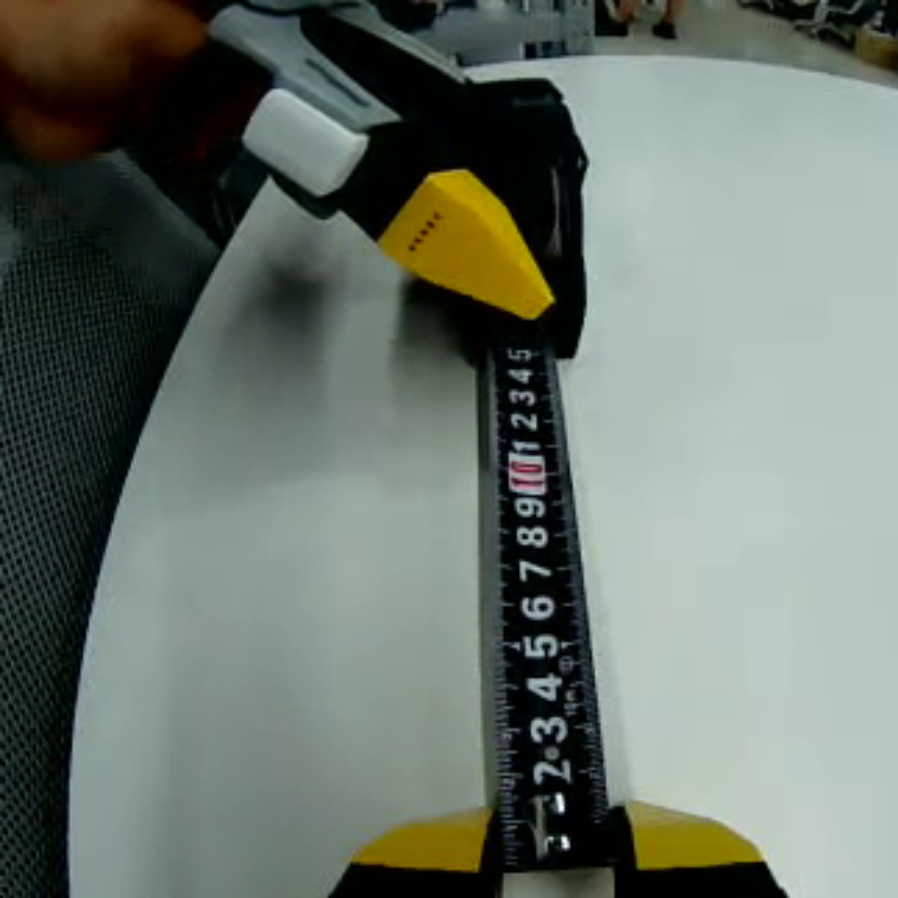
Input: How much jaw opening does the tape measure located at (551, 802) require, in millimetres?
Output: Probably around 23 mm.
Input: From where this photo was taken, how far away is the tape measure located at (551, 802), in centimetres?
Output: Looks like 11.2 cm.
